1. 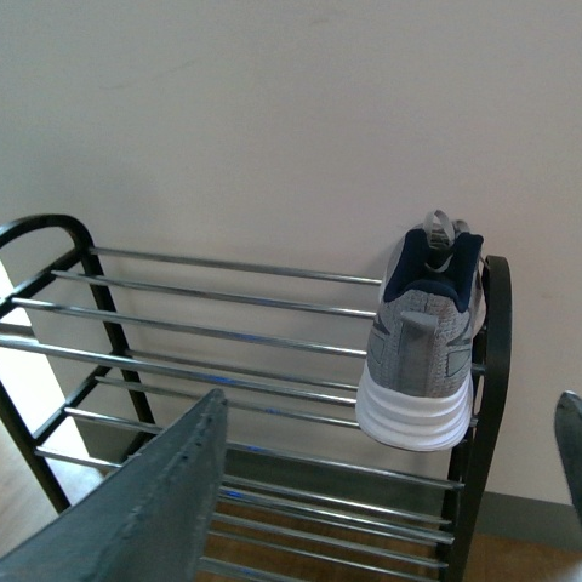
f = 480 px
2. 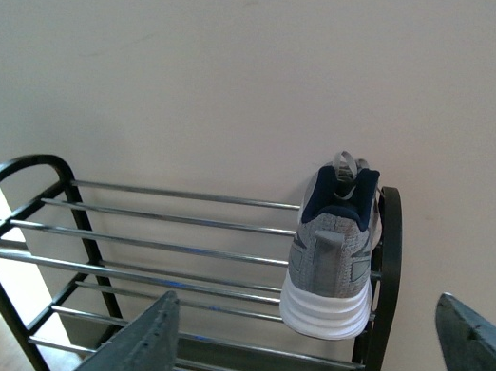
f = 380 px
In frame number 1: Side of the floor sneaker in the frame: right.
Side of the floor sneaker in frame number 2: right.
